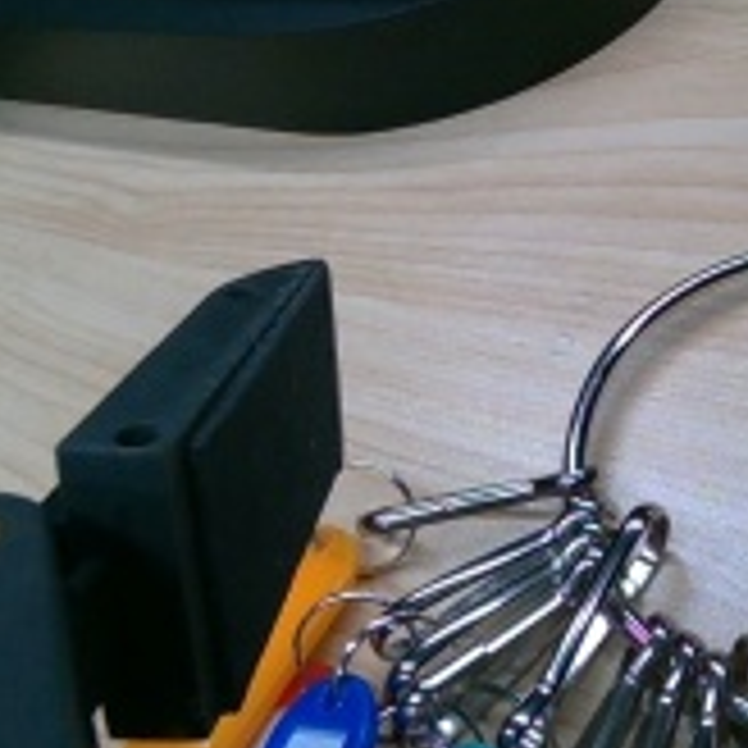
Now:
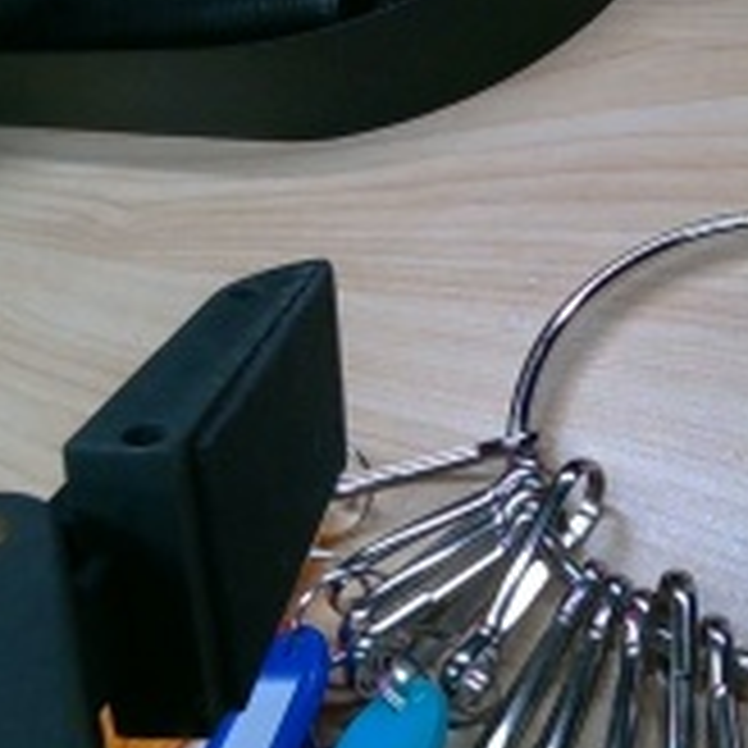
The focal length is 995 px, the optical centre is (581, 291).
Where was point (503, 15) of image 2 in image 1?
[549, 15]
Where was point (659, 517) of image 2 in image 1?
[725, 568]
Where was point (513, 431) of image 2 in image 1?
[569, 467]
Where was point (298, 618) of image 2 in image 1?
[343, 665]
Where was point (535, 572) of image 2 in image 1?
[597, 624]
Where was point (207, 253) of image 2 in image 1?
[228, 250]
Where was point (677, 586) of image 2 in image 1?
out of view
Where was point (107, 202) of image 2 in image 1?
[119, 189]
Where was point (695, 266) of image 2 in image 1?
out of view
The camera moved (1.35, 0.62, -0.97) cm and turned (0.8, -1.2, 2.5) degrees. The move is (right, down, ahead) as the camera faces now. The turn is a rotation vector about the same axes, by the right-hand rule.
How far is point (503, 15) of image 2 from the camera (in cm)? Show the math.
Match in image 1: (549, 15)
Lens distortion: small
With the camera's turn undone = (549, 15) rotated by (-0.8, 1.2, -2.5) degrees = (558, 31)
Parallax in x = 558 - 503 = 55 px
Pixels from centre = 558 - 581 = -23 px
Depth = (focal length * move right - pixels from centre * move ahead) / parallax = (995 * 1.35 - (-23) * (-0.97)) / 55 = (1343.25 - 22.31) / 55 = 1320.94 / 55 = 24.0 cm
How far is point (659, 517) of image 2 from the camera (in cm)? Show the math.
Match in image 1: (725, 568)
Lens distortion: small
With the camera's turn undone = (725, 568) rotated by (-0.8, 1.2, -2.5) degrees = (759, 577)
Parallax in x = 759 - 659 = 100 px
Pixels from centre = 759 - 581 = 178 px
Depth = (focal length * move right - pixels from centre * move ahead) / parallax = (995 * 1.35 - 178 * (-0.97)) / 100 = (1343.25 - (-172.66)) / 100 = 1515.91 / 100 = 15.2 cm
